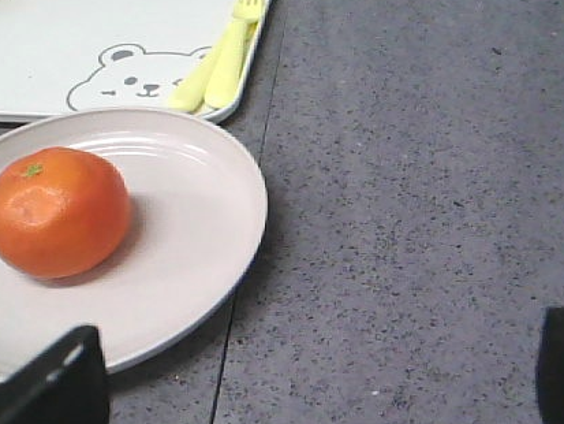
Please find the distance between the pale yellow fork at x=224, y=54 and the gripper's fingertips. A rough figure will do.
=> 17 inches
